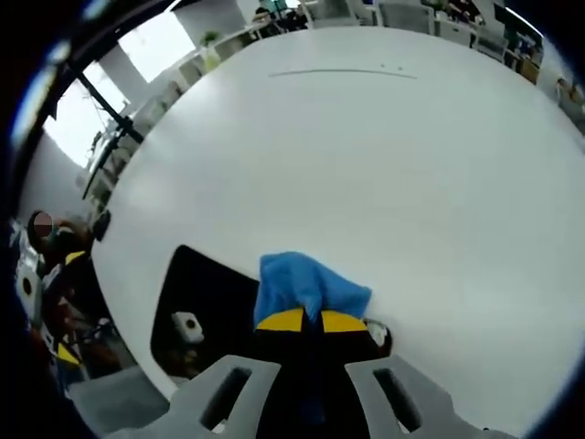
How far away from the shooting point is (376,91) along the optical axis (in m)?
0.223

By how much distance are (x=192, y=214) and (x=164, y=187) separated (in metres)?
0.121

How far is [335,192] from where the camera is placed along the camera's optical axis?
170 mm

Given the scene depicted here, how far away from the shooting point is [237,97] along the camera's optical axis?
1.052 feet

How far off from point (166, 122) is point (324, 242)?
0.614m

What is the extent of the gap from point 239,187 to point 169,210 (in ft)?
0.409

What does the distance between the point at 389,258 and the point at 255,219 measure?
0.124m

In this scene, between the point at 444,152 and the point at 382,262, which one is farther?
the point at 444,152

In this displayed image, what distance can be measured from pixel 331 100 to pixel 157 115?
4.985 m

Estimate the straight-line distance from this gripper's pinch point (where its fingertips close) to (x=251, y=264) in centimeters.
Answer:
6.8

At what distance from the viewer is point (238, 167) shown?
218 millimetres

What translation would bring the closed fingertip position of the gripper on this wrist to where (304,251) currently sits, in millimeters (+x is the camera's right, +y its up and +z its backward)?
(-9, 32, -28)

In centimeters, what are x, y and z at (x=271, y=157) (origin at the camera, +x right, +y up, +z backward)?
(-3.4, 7.5, -20.9)

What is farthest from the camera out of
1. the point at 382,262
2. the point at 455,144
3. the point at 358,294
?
the point at 455,144

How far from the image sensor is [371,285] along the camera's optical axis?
0.131 meters

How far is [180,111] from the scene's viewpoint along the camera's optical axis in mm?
424

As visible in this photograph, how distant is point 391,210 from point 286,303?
111 millimetres

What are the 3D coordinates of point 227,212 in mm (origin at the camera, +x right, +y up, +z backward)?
(-79, 11, -194)

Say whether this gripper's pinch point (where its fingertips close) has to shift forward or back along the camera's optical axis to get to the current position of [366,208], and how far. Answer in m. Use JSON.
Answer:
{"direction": "forward", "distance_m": 0.029}

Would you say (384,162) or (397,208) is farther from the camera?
(384,162)

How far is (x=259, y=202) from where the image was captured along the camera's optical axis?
0.615 feet

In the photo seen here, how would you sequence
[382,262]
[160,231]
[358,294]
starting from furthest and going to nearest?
[160,231] → [382,262] → [358,294]

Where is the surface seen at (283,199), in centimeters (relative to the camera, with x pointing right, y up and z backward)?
(-1.7, 2.2, -18.1)

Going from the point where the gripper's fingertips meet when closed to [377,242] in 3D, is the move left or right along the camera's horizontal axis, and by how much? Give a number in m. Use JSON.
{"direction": "right", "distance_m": 0.048}

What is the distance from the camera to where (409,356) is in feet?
0.330

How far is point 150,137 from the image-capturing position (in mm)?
432

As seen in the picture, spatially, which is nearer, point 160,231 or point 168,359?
point 168,359
